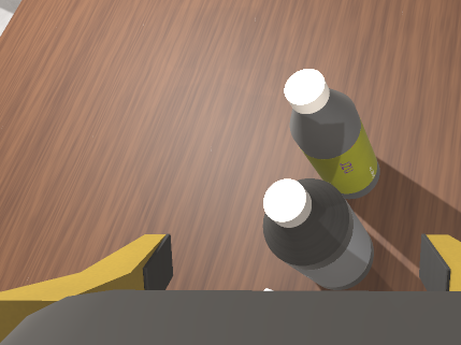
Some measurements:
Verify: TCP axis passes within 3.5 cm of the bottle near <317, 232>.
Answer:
no
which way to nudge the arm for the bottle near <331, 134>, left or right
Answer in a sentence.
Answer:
Compared with the jaws, the bottle near <331, 134> is off to the right.
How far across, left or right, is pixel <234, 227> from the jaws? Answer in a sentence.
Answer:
The TCP must translate sideways to align with pixel <234, 227>, by 6.1 cm left.
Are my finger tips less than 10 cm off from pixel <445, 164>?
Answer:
no
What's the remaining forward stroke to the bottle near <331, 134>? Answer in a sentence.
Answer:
In the pointing direction, the distance still to close between the jaws and the bottle near <331, 134> is 19.4 cm.
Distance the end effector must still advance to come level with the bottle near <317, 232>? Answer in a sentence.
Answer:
The fingertips would come level with the bottle near <317, 232> after a forward move of 15.1 cm.
